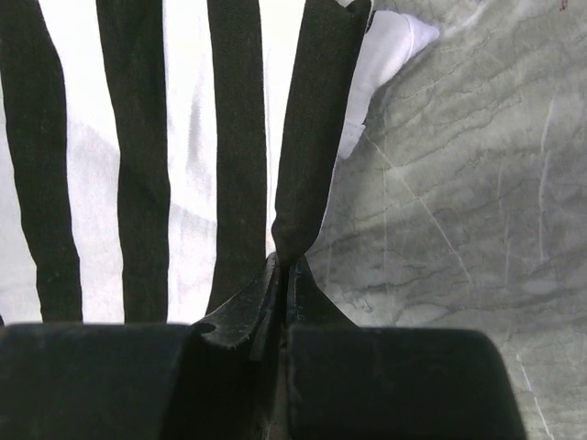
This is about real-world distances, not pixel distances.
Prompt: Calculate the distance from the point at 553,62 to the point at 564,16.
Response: 11 millimeters

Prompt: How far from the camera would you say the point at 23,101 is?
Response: 167 millimeters

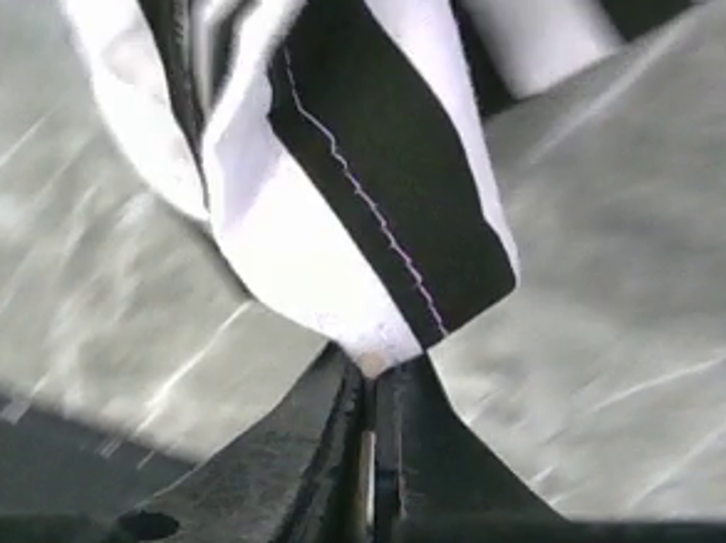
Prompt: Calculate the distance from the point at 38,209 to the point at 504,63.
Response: 116 millimeters

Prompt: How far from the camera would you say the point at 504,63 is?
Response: 200 millimeters

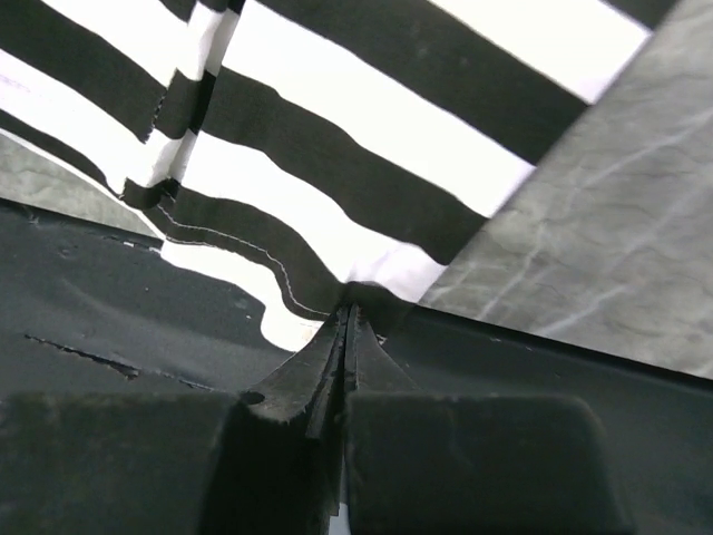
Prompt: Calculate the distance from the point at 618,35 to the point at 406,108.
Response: 54 millimeters

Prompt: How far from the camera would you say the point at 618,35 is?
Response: 105 millimeters

